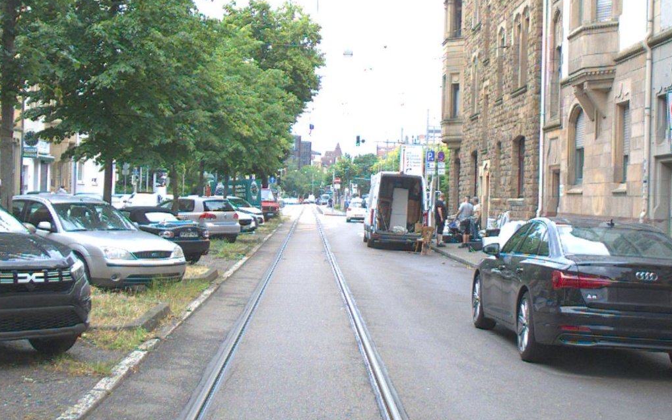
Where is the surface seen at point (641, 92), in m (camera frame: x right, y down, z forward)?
(6.54, -2.40, 22.93)

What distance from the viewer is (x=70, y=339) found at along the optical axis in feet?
32.0

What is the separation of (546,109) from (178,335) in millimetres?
22190

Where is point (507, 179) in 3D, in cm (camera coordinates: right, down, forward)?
(591, -100, 3672)

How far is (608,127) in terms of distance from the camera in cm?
2520

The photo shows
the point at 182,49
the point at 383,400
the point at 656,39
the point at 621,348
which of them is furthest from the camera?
the point at 656,39

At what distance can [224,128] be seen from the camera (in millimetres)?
31553

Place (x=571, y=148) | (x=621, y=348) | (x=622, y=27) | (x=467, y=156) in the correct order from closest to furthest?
(x=621, y=348) → (x=622, y=27) → (x=571, y=148) → (x=467, y=156)

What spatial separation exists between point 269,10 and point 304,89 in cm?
493

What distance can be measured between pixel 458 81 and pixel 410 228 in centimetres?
1376

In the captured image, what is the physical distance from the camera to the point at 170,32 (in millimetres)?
19543

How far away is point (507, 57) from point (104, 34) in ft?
70.0

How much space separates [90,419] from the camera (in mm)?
7182

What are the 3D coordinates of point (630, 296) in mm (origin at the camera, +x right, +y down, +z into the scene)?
(2779, 775, 10105)

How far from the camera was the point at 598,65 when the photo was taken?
25.1 metres

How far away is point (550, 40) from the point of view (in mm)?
31485

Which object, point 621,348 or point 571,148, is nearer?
point 621,348

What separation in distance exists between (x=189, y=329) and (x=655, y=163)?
1285 cm

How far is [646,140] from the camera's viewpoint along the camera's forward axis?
22.1m

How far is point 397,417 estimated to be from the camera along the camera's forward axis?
7.80 m

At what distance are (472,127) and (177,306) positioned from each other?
3404 cm

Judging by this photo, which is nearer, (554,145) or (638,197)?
(638,197)

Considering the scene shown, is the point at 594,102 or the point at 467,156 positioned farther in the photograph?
the point at 467,156
